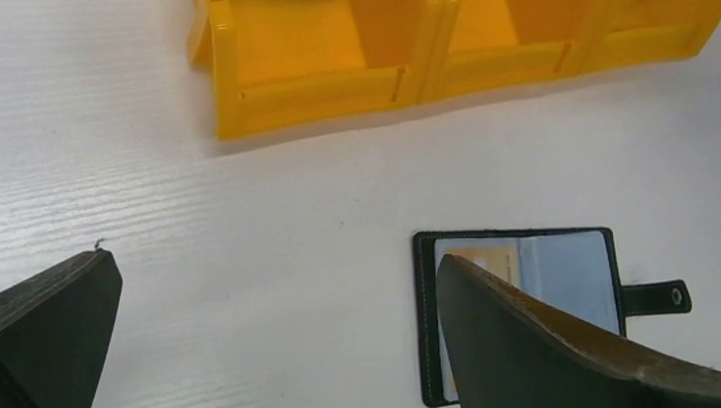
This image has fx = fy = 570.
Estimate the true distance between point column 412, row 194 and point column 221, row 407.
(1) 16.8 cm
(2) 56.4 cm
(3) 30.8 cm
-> 1
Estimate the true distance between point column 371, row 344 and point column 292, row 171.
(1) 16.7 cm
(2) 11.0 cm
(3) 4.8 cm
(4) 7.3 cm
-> 2
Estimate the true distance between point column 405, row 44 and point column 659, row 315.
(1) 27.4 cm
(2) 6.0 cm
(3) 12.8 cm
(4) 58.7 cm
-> 1
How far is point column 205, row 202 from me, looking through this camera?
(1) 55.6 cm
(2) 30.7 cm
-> 2
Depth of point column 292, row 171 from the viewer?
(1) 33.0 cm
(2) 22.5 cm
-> 1
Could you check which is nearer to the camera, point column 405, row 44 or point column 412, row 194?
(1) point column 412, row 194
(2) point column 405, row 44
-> 2
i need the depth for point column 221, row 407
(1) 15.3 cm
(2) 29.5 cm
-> 2
